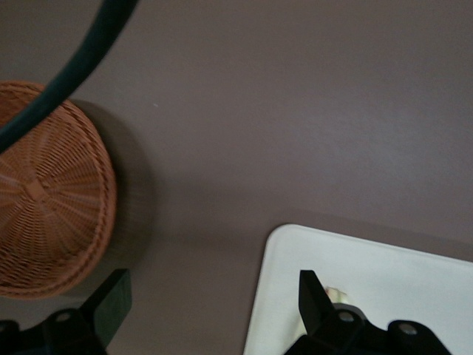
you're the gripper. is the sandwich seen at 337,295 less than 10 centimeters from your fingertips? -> no
